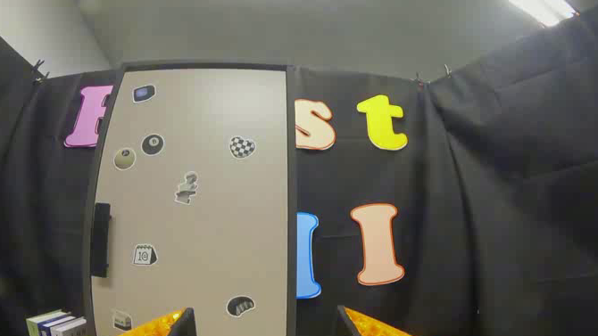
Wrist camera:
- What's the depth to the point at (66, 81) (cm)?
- About 96.6 centimeters.
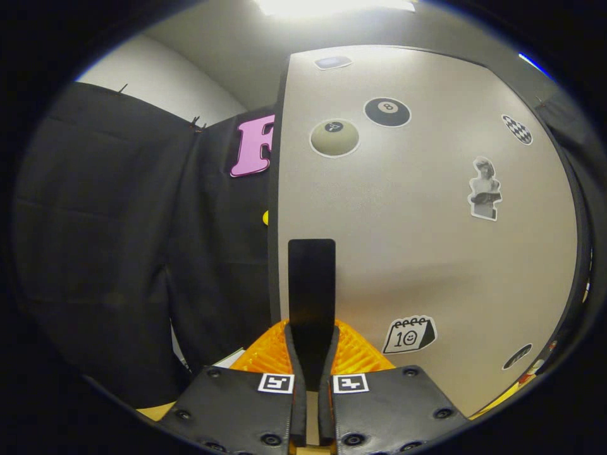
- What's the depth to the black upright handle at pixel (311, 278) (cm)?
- About 12.1 centimeters.
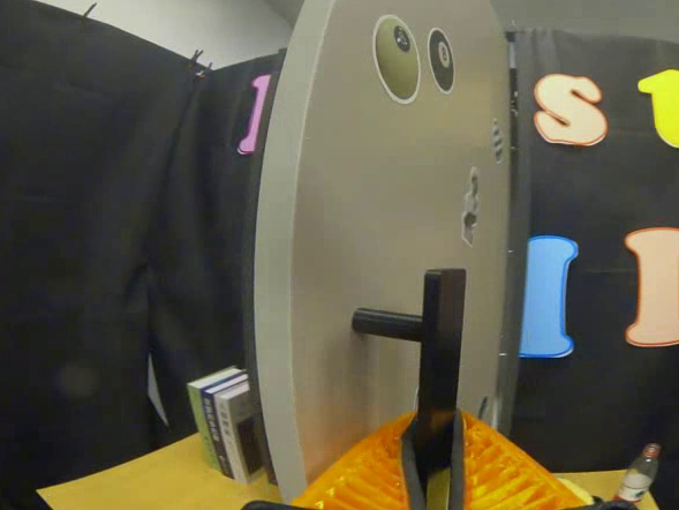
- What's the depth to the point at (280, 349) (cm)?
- About 10.4 centimeters.
